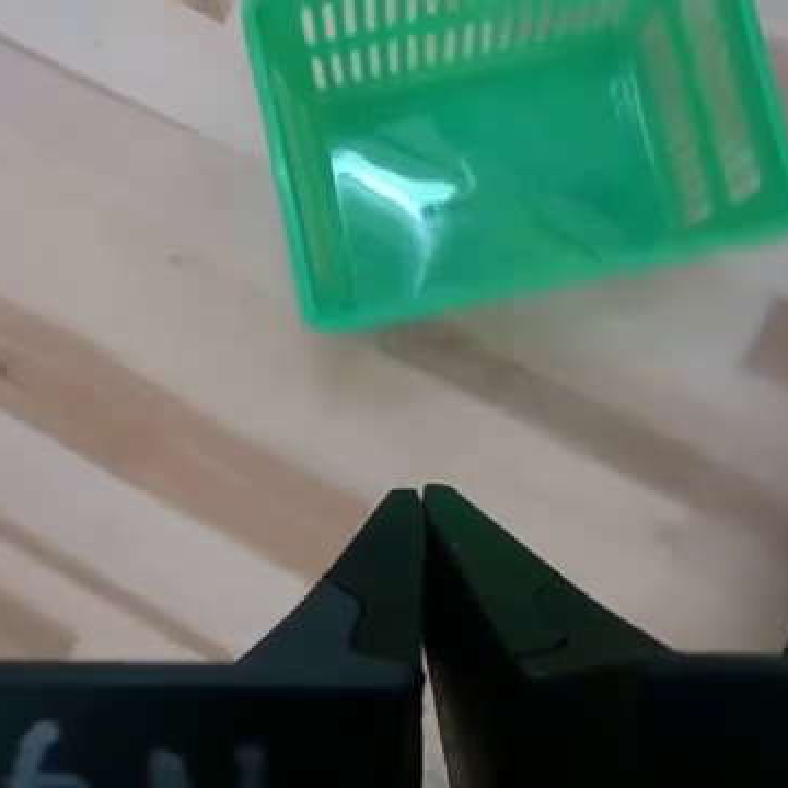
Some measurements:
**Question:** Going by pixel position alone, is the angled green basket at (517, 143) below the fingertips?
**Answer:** No.

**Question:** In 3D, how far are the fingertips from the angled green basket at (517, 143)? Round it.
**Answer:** 20 centimeters.

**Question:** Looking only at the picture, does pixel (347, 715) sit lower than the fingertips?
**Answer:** Yes.

